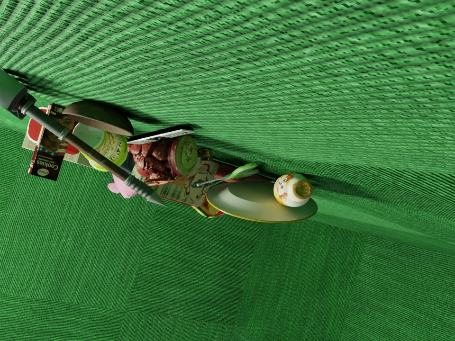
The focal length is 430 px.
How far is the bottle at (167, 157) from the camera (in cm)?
74.6
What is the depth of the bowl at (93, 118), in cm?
69.1
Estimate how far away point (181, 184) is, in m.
0.872
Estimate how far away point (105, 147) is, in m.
0.869
